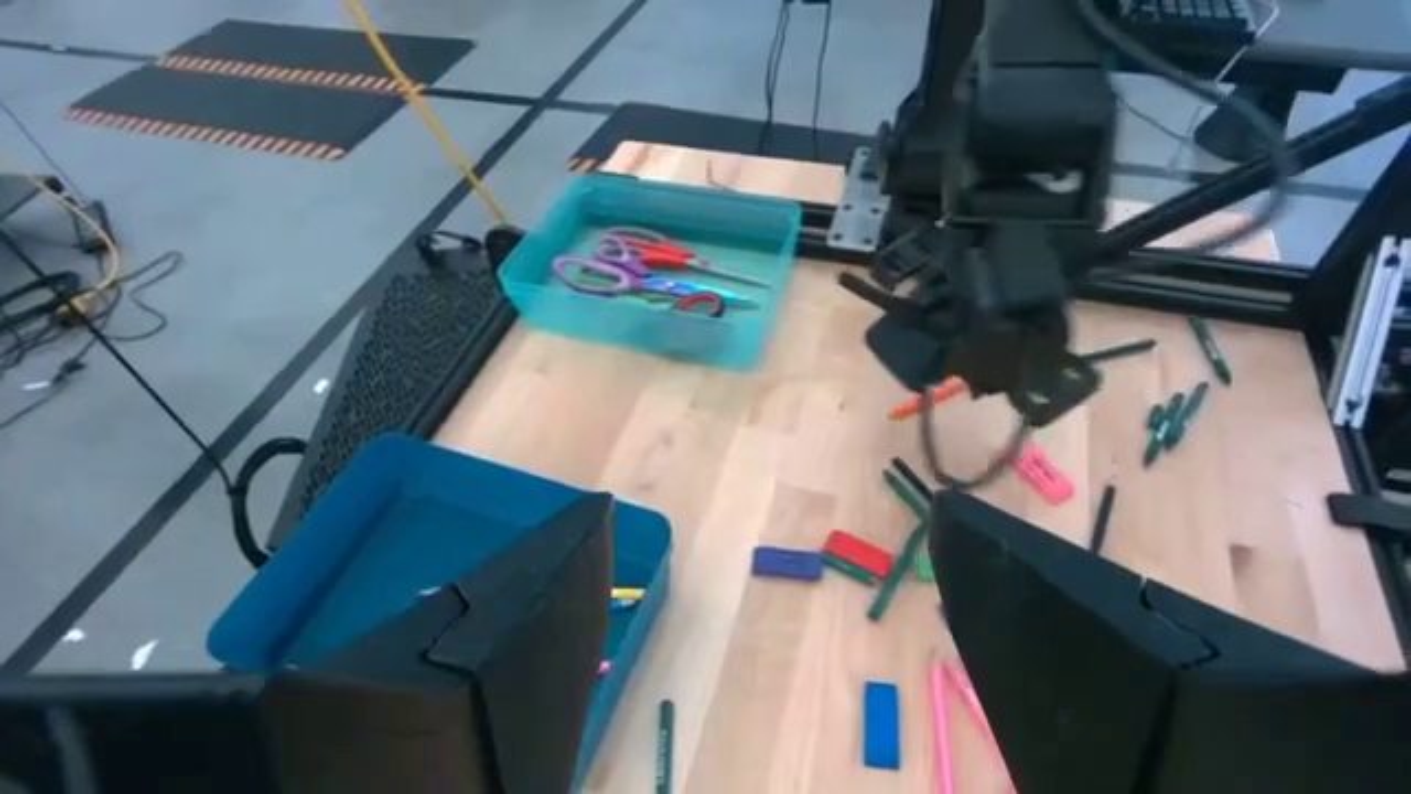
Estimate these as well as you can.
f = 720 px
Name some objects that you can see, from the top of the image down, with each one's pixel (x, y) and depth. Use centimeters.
1. black floor mat: [340, 58]; 331.5 cm
2. black floor mat: [276, 117]; 295.2 cm
3. black floor mat: [631, 122]; 281.7 cm
4. blue plastic bin: [748, 234]; 75.7 cm
5. red scissors: [655, 250]; 75.3 cm
6. purple scissors: [614, 272]; 72.5 cm
7. red eraser: [1032, 464]; 57.3 cm
8. blue plastic bin: [408, 517]; 56.8 cm
9. red eraser: [841, 543]; 53.1 cm
10. blue eraser: [766, 561]; 52.5 cm
11. blue eraser: [880, 700]; 45.5 cm

